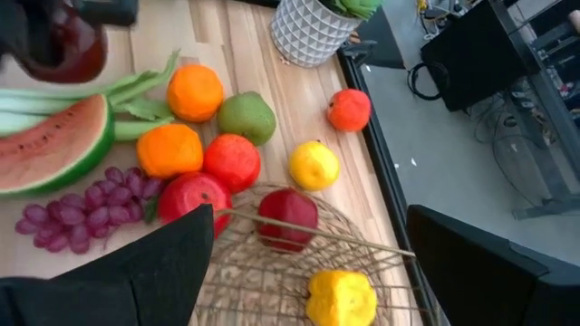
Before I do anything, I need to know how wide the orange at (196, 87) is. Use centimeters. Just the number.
6.6
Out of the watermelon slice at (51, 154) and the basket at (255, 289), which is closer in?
watermelon slice
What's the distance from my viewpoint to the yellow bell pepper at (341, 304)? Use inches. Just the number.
13.4
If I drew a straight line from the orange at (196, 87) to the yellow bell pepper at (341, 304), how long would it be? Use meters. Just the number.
0.316
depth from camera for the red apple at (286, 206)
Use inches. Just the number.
13.8
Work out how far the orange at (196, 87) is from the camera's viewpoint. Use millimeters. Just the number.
370
